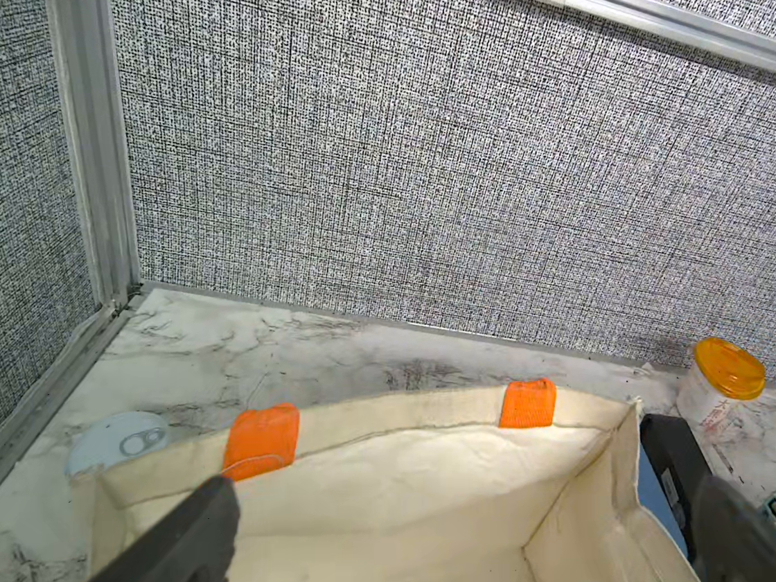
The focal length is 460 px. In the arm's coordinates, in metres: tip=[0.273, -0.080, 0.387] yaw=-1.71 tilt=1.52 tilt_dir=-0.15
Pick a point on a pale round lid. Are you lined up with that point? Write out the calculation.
Pale round lid: pixel (117, 443)
Where the gripper would land if it went straight down: below the image
Error right in the image ≈ -0.217 m
Error up in the image ≈ 0.206 m
Image right, in the arm's axes = (cos(yaw), sin(yaw)) = (cos(-1.71), sin(-1.71)) = (-0.139, -0.990)
Image up, in the arm's axes = (-sin(yaw), cos(yaw)) = (0.990, -0.139)
Move = error right * image right + error up * image up = -0.217 * (-0.139, -0.990) + 0.206 * (0.990, -0.139) = (0.234, 0.186) m
New position = tip + move = (0.273, -0.080) + (0.234, 0.186) = (0.507, 0.106) m
Length of the move = sqrt(0.234^2 + 0.186^2) = 0.299 m
Lined up (within 0.02 m)? 0.299 >= 0.02, so no
